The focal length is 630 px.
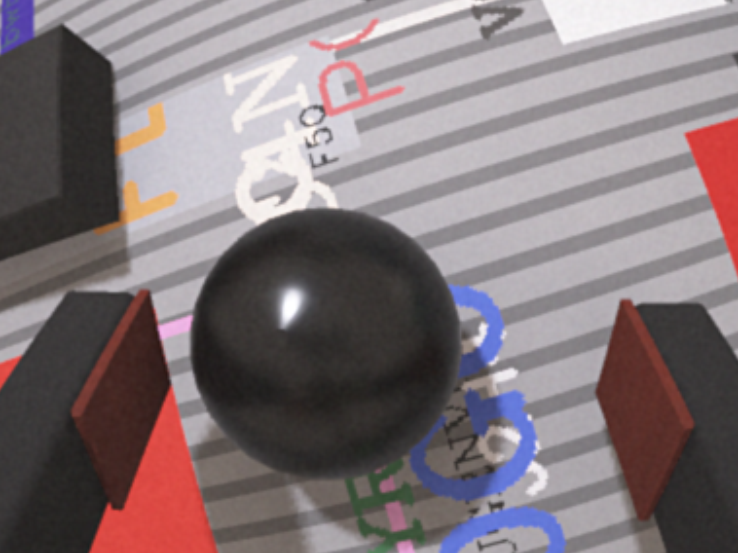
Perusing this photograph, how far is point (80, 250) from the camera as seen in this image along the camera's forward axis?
13.5 cm

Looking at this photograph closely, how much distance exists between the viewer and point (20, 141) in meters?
0.116

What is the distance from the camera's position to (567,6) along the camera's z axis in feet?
0.394

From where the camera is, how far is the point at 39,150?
0.115 m

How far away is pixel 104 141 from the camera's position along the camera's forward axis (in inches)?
5.19

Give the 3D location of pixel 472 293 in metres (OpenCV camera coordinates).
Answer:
(0.019, 0.003, 0.116)

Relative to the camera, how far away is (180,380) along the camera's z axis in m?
0.125

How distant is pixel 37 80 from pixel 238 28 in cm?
4.7

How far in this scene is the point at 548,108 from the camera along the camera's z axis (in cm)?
11.8

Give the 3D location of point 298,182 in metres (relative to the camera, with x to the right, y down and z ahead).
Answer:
(-0.014, -0.019, 0.126)

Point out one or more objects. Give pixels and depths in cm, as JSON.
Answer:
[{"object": "ball", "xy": [326, 343], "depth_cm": 7.7}]

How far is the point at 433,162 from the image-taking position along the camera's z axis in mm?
121
